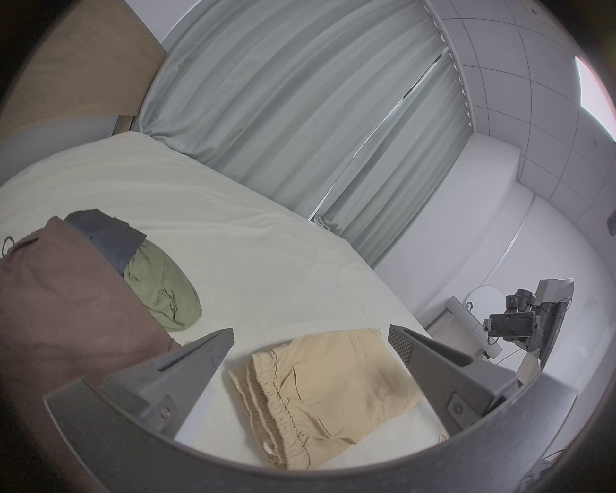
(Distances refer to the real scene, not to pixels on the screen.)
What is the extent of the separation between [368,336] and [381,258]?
1949mm

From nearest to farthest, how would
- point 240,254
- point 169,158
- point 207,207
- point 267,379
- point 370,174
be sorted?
point 267,379
point 240,254
point 207,207
point 169,158
point 370,174

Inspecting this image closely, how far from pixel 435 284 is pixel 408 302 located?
1.408 feet

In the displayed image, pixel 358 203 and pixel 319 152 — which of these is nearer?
pixel 319 152

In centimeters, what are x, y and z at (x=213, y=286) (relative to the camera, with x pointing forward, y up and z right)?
(28.2, -7.6, -17.8)

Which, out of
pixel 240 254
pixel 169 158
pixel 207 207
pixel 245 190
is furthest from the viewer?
pixel 245 190

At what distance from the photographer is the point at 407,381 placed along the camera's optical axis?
0.352 meters

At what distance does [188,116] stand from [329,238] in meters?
1.255

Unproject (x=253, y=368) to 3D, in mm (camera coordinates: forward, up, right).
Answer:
(166, -146, -65)

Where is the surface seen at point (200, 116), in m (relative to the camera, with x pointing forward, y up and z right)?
(0.688, 0.734, -0.612)

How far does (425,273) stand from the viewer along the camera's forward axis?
1852mm

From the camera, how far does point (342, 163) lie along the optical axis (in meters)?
1.232

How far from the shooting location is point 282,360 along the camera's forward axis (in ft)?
0.633

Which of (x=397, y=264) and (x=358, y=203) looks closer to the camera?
(x=358, y=203)

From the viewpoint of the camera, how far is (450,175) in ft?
5.690

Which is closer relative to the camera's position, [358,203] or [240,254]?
[240,254]

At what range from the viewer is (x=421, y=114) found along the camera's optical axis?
3.672ft

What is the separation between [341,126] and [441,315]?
8.245 ft

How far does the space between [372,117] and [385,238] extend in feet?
4.626

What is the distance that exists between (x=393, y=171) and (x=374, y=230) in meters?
0.674

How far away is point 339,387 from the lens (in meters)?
0.240

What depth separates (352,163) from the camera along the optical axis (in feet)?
4.145

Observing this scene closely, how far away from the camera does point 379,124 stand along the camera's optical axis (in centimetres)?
111.4
